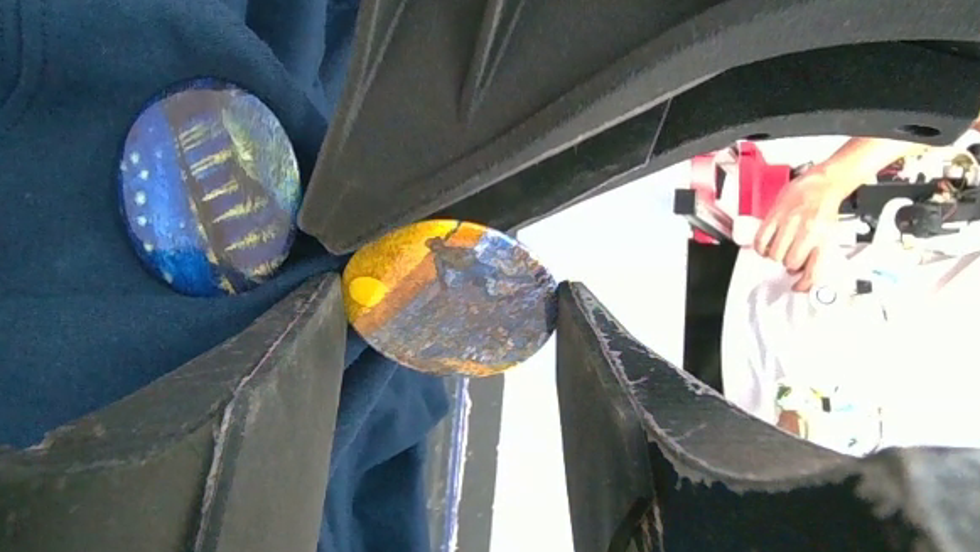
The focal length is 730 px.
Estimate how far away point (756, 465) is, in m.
0.06
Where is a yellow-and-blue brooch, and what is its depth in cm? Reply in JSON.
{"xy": [447, 296], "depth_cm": 14.3}
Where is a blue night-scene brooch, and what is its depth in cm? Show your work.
Location: (208, 186)
Opposite edges: (177, 91), (243, 291)
Span in the image = √((243 − 177)² + (291 − 91)²) = 211 px
Real span ≈ 4.1 cm
Depth = focal length × real span / span in the image = 730 × 4.1 / 211 = 14.2 cm
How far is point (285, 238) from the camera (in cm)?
14.5
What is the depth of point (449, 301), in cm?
14.3
